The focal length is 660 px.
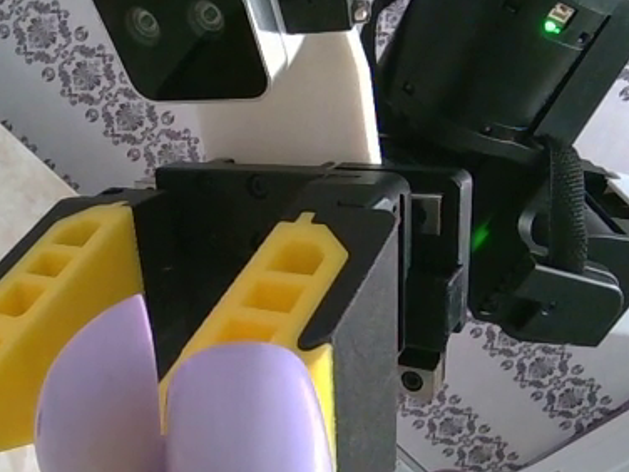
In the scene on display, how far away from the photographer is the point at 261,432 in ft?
0.242

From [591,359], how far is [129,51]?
746 mm

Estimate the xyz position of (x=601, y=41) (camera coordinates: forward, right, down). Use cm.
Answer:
(21.6, 8.8, -6.0)

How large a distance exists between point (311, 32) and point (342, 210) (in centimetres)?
4.4

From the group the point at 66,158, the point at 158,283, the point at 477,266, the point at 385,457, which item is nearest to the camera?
the point at 385,457

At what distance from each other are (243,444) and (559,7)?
0.569 ft

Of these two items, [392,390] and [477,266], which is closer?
[392,390]

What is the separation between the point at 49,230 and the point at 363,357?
87 mm

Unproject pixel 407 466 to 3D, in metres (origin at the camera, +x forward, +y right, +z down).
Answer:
(0.819, 0.116, 0.288)

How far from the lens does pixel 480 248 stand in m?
0.257

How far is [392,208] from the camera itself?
0.477 ft

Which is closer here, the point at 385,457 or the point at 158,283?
the point at 385,457

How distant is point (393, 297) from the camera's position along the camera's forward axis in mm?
137

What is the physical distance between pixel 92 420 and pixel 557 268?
0.191 m

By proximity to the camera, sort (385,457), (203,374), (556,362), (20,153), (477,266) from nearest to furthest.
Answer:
(203,374)
(385,457)
(477,266)
(20,153)
(556,362)

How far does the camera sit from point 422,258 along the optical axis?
173 millimetres

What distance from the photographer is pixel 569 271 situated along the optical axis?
240 mm

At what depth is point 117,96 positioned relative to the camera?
2.224ft

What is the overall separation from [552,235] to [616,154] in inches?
19.93

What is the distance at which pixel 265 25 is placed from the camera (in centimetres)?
15.1

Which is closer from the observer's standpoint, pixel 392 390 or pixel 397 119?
pixel 392 390

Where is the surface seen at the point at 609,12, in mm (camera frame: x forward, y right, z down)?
(210, 88, -66)

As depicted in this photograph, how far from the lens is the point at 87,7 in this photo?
64.6 centimetres
